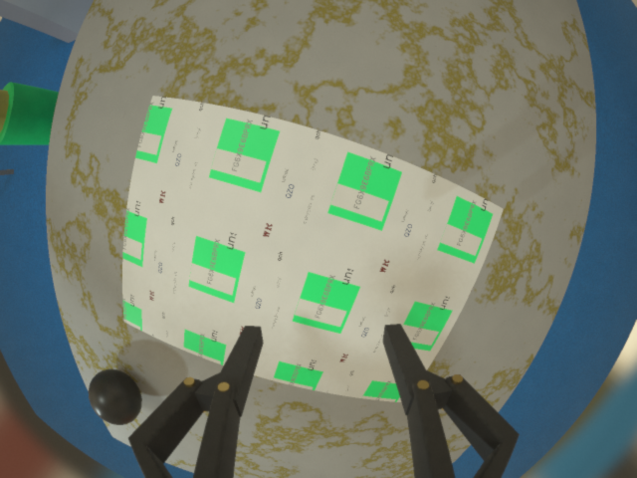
> Tell me how far into the scene the ball at pixel column 114, row 396 sits, measured from the camera.
A: 32.6 cm B: 16.4 cm
B
> Depth-wise, which is further back, point column 185, row 438 or point column 408, row 214?
A: point column 185, row 438 B: point column 408, row 214
A
> How much larger is the depth of point column 543, row 307 than that of point column 180, row 143?
A: 3.8 cm B: 2.5 cm
A
> how far point column 406, row 177 from the ball at pixel column 114, row 396
A: 22.0 cm B: 33.5 cm
B
